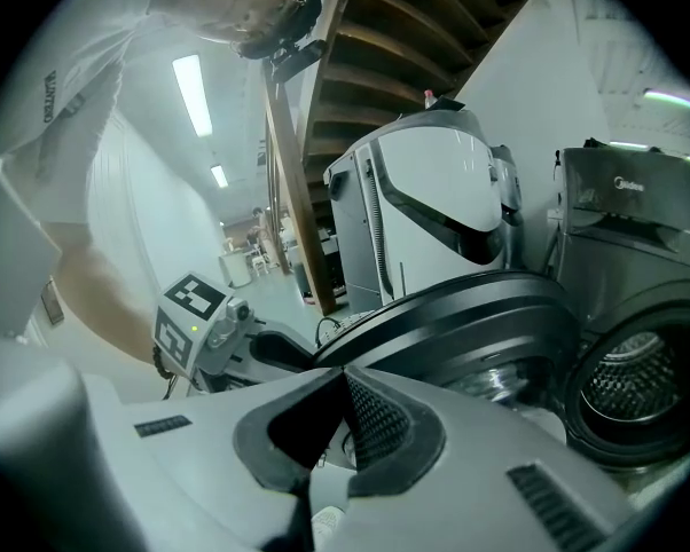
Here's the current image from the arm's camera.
Q1. distance from camera to the spot at pixel (x=248, y=170)?
A1. 3108 millimeters

Q2. distance from camera to the spot at pixel (x=365, y=283)?
A2. 776 millimeters

Q3. distance from camera to the spot at pixel (x=383, y=180)?
A3. 524 millimeters

Q4. distance from camera to the spot at pixel (x=263, y=230)?
A4. 3636 millimeters

Q5. distance from camera to the spot at pixel (x=391, y=183)?
A5. 508 millimeters

